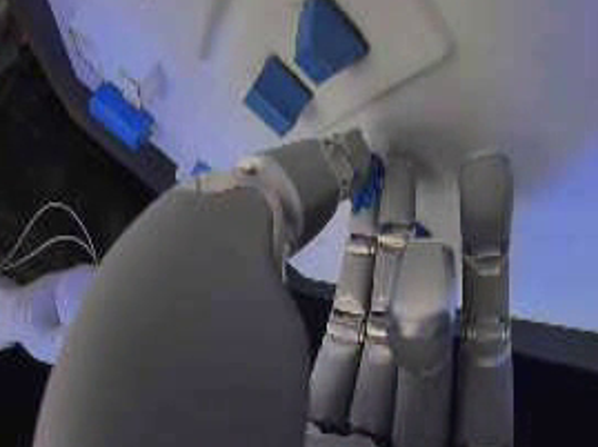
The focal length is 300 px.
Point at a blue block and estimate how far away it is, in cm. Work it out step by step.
Location: (327, 43)
Edges: (300, 13), (346, 67)
Apparent span = √((346 - 300)² + (67 - 13)²) = 71 px
Real span ≈ 1.9 cm
Depth = focal length × real span / apparent span = 300 × 1.9 / 71 = 8.0 cm
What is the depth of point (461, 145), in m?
0.103
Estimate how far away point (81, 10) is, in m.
0.149
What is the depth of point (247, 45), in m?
0.117
